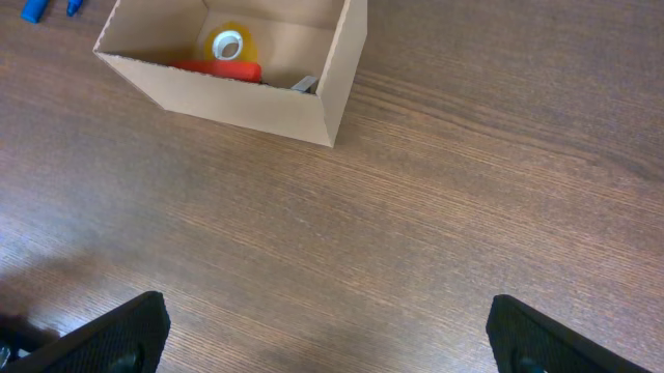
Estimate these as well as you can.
Q1. What's the straight-line gap from fingertip to the box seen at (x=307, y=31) in mm?
A1. roughly 339 millimetres

